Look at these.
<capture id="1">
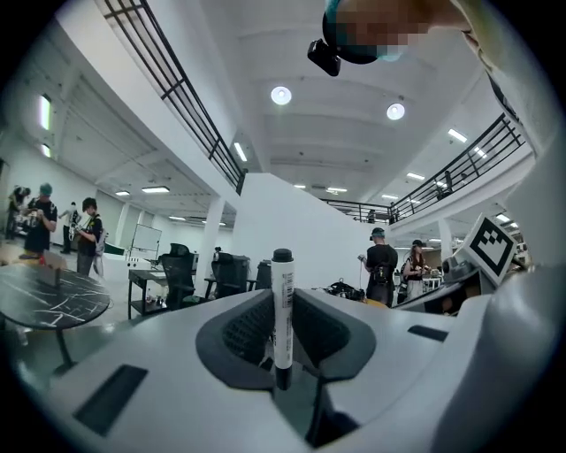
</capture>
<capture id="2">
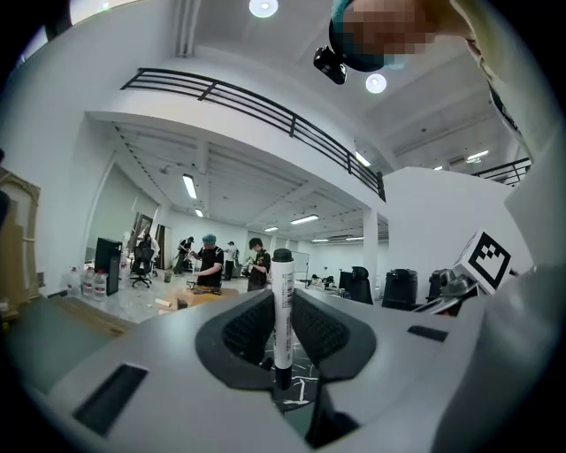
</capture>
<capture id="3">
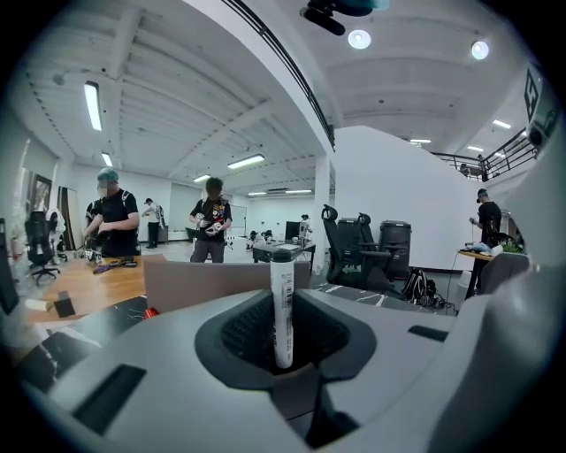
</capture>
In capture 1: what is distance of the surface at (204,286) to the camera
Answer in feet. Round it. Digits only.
9
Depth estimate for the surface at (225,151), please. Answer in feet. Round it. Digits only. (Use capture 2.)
7
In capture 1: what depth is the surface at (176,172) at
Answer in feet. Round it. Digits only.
8
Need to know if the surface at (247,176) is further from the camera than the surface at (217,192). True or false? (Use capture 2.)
False
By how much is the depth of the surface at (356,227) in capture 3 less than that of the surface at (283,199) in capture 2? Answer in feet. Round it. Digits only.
4
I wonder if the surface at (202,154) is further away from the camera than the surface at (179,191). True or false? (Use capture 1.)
False
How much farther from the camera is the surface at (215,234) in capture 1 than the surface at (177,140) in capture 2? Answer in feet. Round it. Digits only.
4
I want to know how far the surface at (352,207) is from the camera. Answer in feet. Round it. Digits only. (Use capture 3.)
11
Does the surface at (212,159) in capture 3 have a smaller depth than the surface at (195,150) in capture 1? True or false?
False
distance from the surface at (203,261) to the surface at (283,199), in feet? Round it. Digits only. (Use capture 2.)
8
